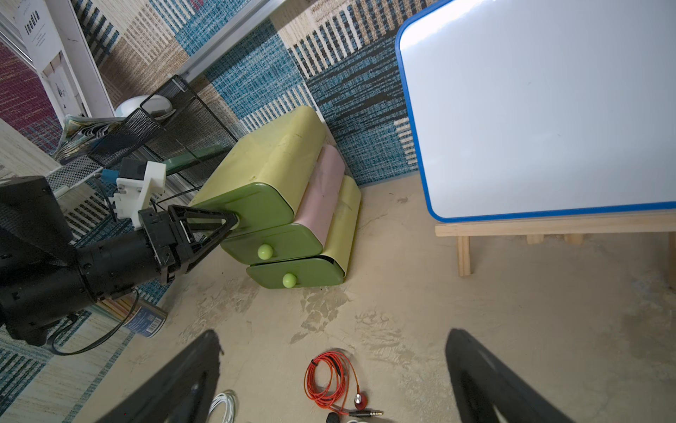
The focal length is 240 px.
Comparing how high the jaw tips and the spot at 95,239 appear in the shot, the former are lower.
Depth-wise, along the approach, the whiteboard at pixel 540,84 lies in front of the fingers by 16.9 cm.
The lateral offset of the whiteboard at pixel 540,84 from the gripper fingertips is 17.9 cm right.
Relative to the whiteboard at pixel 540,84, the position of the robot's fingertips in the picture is lower.
